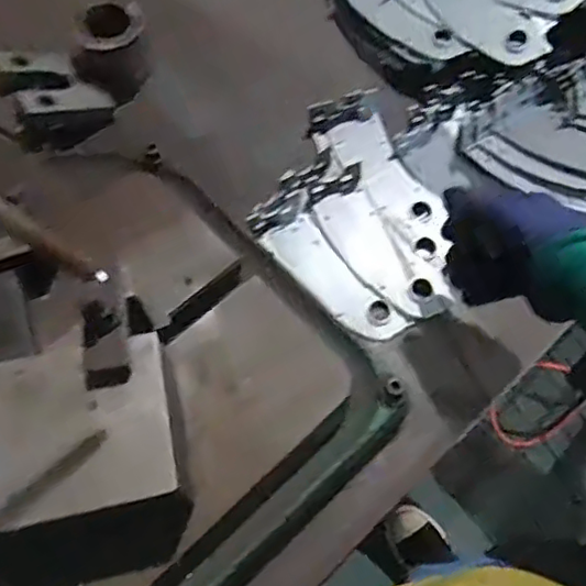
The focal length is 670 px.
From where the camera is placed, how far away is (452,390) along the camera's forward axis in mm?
631

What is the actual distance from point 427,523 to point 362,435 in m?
0.74

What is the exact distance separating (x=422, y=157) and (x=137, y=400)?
1.321 feet

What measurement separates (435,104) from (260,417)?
38.6 centimetres

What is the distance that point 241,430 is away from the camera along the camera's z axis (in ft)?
1.85

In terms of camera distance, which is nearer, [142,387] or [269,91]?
[142,387]

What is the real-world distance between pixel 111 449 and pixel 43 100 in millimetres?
399

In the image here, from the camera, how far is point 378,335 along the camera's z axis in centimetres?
65.1

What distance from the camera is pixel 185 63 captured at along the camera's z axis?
871mm

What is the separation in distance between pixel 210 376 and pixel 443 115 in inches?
14.82

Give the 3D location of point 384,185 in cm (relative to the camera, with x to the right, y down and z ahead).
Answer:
(9.9, -11.6, 71.6)

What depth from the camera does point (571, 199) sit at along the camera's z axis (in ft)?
2.11

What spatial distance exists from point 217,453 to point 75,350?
0.14 m

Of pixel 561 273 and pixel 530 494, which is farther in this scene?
pixel 530 494

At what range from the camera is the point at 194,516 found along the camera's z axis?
0.53 m

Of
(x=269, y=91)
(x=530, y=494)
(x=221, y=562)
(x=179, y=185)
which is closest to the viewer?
(x=221, y=562)

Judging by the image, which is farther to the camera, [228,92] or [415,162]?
[228,92]

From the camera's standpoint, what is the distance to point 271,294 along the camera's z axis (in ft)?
1.98

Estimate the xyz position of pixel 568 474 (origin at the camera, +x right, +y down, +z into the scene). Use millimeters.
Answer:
(556, 365, 1301)

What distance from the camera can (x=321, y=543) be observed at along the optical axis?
618 mm

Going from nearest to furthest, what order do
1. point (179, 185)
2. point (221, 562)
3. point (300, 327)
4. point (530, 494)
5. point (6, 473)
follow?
point (6, 473) < point (221, 562) < point (300, 327) < point (179, 185) < point (530, 494)

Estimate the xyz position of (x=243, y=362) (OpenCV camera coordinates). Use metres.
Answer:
(-0.042, 0.060, 0.586)

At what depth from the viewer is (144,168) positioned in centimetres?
66.4
